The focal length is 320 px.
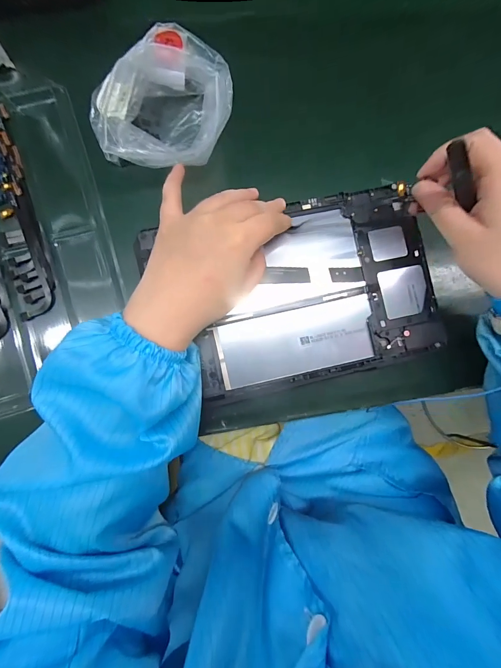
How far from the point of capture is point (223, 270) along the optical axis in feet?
0.701

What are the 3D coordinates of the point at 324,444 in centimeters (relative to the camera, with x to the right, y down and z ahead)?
(9.1, 13.6, 39.7)

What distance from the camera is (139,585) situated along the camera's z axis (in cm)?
22.1

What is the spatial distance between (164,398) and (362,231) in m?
0.215

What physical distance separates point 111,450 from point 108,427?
1.6 centimetres

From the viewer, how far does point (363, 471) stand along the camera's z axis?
1.245 ft

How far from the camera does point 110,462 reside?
0.204 m

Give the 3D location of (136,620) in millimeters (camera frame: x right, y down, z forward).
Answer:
(-75, 189, 211)

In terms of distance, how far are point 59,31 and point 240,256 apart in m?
0.318

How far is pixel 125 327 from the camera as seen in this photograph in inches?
8.27

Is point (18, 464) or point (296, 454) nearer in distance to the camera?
point (18, 464)

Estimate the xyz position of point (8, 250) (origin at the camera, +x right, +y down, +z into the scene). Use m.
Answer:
(-0.208, -0.072, 0.275)

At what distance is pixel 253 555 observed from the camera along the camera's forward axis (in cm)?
28.1

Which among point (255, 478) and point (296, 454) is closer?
point (255, 478)

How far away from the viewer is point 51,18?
30.9 cm

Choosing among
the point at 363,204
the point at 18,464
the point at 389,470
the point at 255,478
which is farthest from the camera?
the point at 389,470

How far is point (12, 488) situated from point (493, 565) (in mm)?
330

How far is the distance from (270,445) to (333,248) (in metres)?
0.260

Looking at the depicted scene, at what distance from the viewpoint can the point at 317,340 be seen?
0.902 feet

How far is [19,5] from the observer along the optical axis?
29.0cm

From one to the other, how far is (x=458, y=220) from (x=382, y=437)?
291 mm

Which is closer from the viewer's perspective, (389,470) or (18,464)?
(18,464)

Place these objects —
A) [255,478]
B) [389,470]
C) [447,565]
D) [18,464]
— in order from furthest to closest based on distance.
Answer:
1. [389,470]
2. [255,478]
3. [18,464]
4. [447,565]
